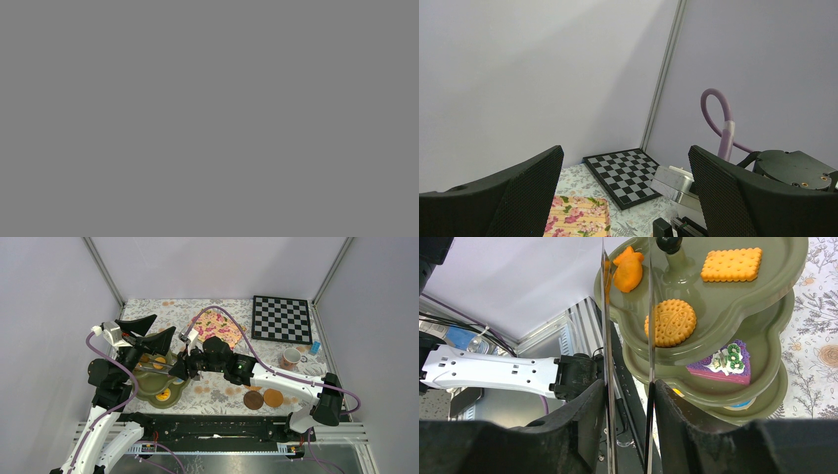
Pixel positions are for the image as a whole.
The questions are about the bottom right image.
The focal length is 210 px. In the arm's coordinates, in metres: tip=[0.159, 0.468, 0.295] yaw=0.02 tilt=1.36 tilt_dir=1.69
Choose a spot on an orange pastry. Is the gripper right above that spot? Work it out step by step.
Orange pastry: pixel (628, 271)
Going straight down, the gripper lands at: (693, 432)
Error right in the image ≈ -0.010 m
Error up in the image ≈ 0.137 m
Image right, in the arm's axes = (cos(yaw), sin(yaw)) = (cos(0.02), sin(0.02)) = (1.000, 0.020)
Image up, in the arm's axes = (-sin(yaw), cos(yaw)) = (-0.020, 1.000)
Move = error right * image right + error up * image up = -0.010 * (1.000, 0.020) + 0.137 * (-0.020, 1.000) = (-0.013, 0.137) m
Target = tip + move = (0.159, 0.468) + (-0.013, 0.137) = (0.146, 0.605) m
Distance to move = sqrt((-0.013)^2 + 0.137^2) = 0.138 m
Lined up (within 0.02 m)? 0.138 >= 0.02, so no
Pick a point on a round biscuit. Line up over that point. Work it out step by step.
Round biscuit: pixel (670, 322)
Going straight down, the gripper lands at: (693, 432)
Error right in the image ≈ 0.028 m, ignoring height (the point only appears left of the landing spot because of the viewpoint)
Error up in the image ≈ 0.063 m
Image right, in the arm's axes = (cos(yaw), sin(yaw)) = (cos(0.02), sin(0.02)) = (1.000, 0.020)
Image up, in the arm's axes = (-sin(yaw), cos(yaw)) = (-0.020, 1.000)
Move = error right * image right + error up * image up = 0.028 * (1.000, 0.020) + 0.063 * (-0.020, 1.000) = (0.027, 0.064) m
Target = tip + move = (0.159, 0.468) + (0.027, 0.064) = (0.186, 0.532) m
Distance to move = sqrt(0.027^2 + 0.064^2) = 0.069 m
Lined up before moving (within 0.02 m)? 0.069 >= 0.02, so no
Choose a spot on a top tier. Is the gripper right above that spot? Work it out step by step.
Top tier: pixel (774, 286)
Going straight down, the gripper lands at: (693, 432)
Error right in the image ≈ 0.111 m
Error up in the image ≈ 0.073 m
Image right, in the arm's axes = (cos(yaw), sin(yaw)) = (cos(0.02), sin(0.02)) = (1.000, 0.020)
Image up, in the arm's axes = (-sin(yaw), cos(yaw)) = (-0.020, 1.000)
Move = error right * image right + error up * image up = 0.111 * (1.000, 0.020) + 0.073 * (-0.020, 1.000) = (0.110, 0.075) m
Target = tip + move = (0.159, 0.468) + (0.110, 0.075) = (0.269, 0.543) m
Distance to move = sqrt(0.110^2 + 0.075^2) = 0.133 m
Lined up (within 0.02 m)? 0.133 >= 0.02, so no
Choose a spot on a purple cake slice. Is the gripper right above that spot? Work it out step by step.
Purple cake slice: pixel (723, 367)
Going straight down, the gripper lands at: (693, 432)
Error right in the image ≈ 0.065 m
Error up in the image ≈ 0.046 m
Image right, in the arm's axes = (cos(yaw), sin(yaw)) = (cos(0.02), sin(0.02)) = (1.000, 0.020)
Image up, in the arm's axes = (-sin(yaw), cos(yaw)) = (-0.020, 1.000)
Move = error right * image right + error up * image up = 0.065 * (1.000, 0.020) + 0.046 * (-0.020, 1.000) = (0.064, 0.047) m
Target = tip + move = (0.159, 0.468) + (0.064, 0.047) = (0.223, 0.515) m
Distance to move = sqrt(0.064^2 + 0.047^2) = 0.079 m
Lined up (within 0.02 m)? 0.079 >= 0.02, so no
